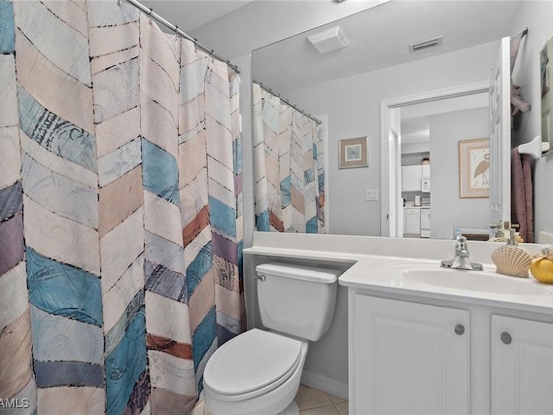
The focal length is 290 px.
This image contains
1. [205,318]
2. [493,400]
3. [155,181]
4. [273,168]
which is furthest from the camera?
[273,168]

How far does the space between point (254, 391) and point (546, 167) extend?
4.75ft

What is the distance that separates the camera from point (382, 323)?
1.02 m

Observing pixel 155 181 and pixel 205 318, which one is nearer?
pixel 155 181

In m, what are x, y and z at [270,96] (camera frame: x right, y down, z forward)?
(-0.04, -0.70, 1.86)

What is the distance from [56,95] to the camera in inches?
40.8

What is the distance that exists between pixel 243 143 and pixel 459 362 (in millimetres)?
1564

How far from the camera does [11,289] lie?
0.89 metres

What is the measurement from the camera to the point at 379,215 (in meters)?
1.55

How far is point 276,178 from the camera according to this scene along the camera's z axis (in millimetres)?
1898

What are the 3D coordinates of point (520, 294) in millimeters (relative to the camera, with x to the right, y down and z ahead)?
(854, 306, 1041)

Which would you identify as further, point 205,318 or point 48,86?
point 205,318

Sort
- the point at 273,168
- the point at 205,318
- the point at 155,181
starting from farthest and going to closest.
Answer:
1. the point at 273,168
2. the point at 205,318
3. the point at 155,181

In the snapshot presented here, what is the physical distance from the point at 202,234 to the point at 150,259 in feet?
1.02

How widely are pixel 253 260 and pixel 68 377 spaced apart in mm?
1049

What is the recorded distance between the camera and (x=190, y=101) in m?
1.49

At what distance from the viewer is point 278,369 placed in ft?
4.04

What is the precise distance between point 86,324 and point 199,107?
112 cm

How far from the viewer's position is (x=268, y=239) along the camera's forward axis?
1864 millimetres

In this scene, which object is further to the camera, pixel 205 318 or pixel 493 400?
pixel 205 318

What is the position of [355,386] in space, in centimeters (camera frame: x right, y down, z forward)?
(29, 65, 108)

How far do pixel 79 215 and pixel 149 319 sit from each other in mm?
545

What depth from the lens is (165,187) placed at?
134 cm
